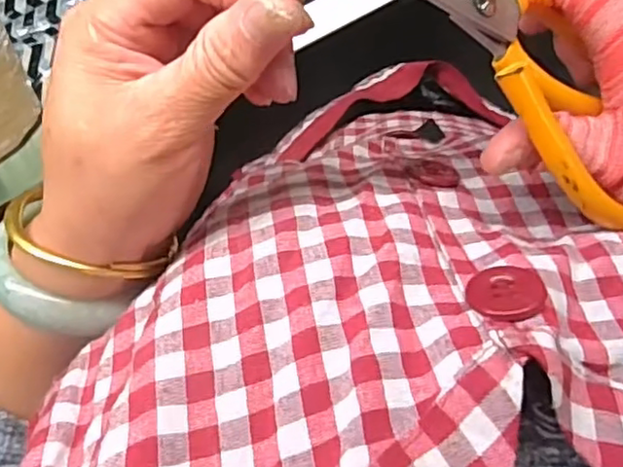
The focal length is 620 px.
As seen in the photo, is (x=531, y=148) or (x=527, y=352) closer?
(x=527, y=352)

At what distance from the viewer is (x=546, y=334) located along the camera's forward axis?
0.18 metres

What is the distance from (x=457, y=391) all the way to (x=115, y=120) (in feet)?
0.40

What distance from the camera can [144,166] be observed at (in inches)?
7.28

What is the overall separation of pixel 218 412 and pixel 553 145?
136 mm

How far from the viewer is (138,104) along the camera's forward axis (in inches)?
7.06

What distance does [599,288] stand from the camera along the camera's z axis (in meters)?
0.21

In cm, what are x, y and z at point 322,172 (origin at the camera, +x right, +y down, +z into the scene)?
(0.5, -2.6, 26.3)

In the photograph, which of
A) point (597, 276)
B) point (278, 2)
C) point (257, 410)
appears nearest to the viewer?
point (278, 2)

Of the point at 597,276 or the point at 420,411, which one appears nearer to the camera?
the point at 420,411

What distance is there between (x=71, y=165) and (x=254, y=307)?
71 millimetres

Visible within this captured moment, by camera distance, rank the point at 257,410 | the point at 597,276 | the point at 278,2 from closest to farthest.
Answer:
1. the point at 278,2
2. the point at 257,410
3. the point at 597,276

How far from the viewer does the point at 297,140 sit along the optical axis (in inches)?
16.29

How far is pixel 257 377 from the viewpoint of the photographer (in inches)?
7.39

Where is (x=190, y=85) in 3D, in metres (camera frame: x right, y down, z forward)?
(-0.035, -0.043, 0.176)

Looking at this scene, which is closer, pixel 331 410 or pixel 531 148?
pixel 331 410

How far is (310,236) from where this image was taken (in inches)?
8.51

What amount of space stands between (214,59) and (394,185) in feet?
0.34

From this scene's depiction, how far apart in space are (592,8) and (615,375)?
0.393 feet

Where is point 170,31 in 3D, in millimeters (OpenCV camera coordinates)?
(-44, -63, 189)

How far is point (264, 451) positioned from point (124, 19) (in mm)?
129

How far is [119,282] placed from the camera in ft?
0.76

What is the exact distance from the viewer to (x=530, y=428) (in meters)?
0.19
